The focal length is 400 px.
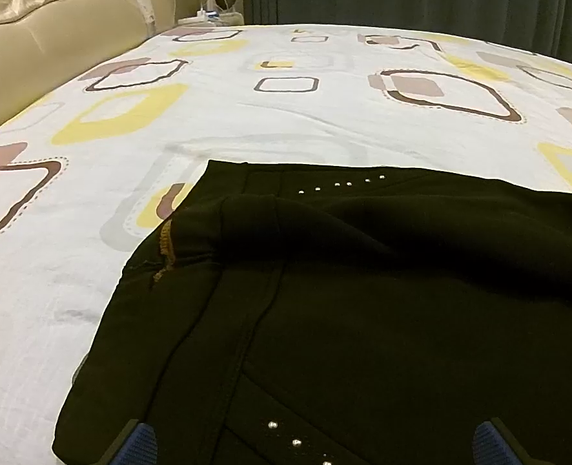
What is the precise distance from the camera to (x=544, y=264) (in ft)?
0.78

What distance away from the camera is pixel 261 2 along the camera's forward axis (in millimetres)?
2581

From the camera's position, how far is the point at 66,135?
0.58 m

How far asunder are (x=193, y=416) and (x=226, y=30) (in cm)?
148.0

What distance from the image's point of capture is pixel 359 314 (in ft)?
0.75

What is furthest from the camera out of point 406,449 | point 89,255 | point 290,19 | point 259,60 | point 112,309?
point 290,19

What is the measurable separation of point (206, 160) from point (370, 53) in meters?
0.65

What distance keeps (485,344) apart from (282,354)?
0.12 meters

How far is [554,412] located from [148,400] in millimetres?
228

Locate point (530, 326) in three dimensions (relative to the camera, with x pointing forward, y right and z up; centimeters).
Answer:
(21.5, 15.7, -5.5)

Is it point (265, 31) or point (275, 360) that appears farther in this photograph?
point (265, 31)

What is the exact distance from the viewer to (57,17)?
35.28 inches

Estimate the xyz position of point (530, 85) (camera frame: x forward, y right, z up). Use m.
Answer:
(0.769, 0.559, 0.380)

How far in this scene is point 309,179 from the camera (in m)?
0.38

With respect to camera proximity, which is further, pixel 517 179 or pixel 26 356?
pixel 517 179

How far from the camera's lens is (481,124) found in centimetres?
51.7

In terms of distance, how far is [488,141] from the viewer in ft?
1.53
